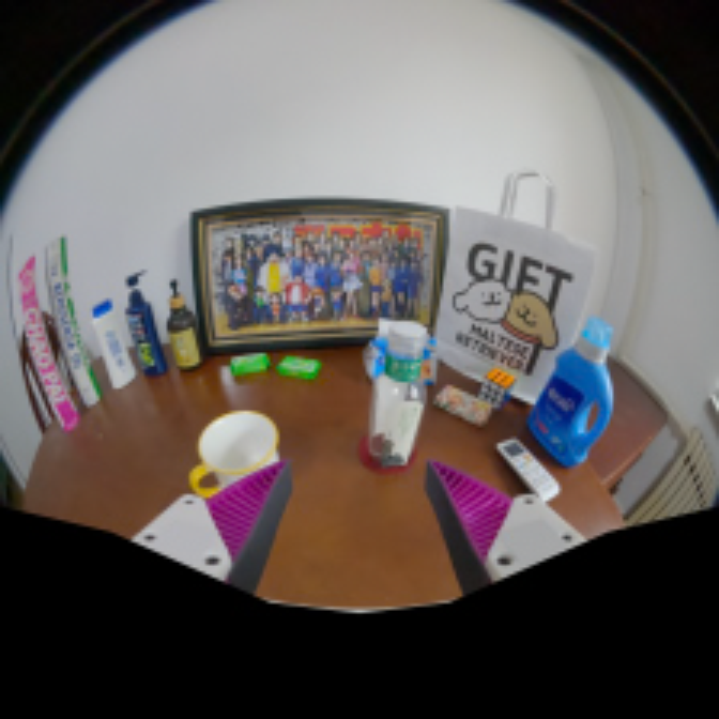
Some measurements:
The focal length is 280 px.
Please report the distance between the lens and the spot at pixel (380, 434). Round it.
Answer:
~13 in
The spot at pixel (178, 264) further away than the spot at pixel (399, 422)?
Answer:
yes
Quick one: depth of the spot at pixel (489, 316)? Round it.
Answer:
~20 in
